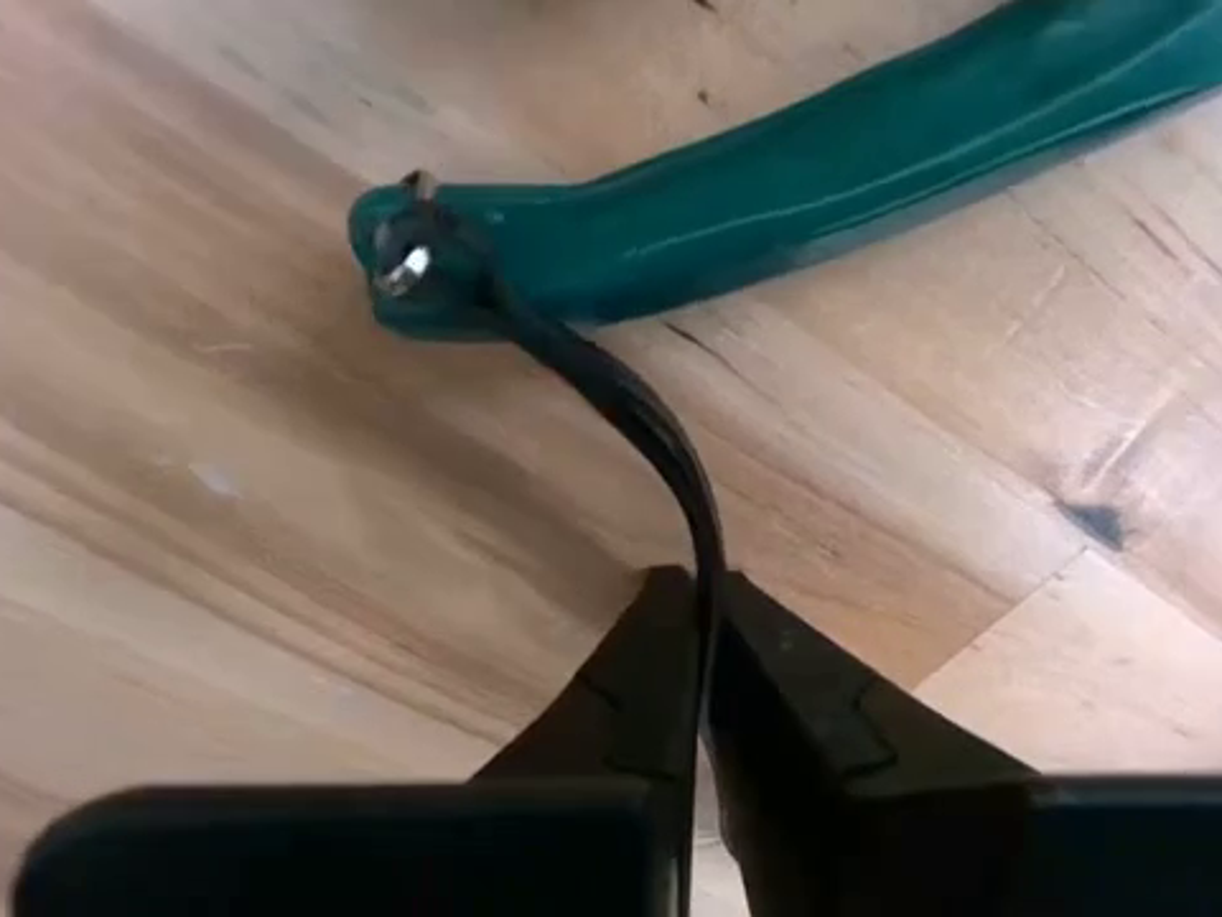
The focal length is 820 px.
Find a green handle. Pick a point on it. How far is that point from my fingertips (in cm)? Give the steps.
Where the fingertips would meet: at (714, 595), depth ≈ 10.9 cm
Green handle: at (749, 205), depth ≈ 7.4 cm
Ahead = object depth - fingertip depth = 7.4 - 10.9 = -3.5 cm
Right of the fingertips ≈ 0.0 cm
Down from the fingertips ≈ -4.1 cm
Total distance = √(ahead² + right² + down²) = √((-3.5)² + 0.0² + (-4.1)²) = 5.4 cm
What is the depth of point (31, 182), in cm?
7.3
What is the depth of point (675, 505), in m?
0.095
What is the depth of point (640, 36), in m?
0.069
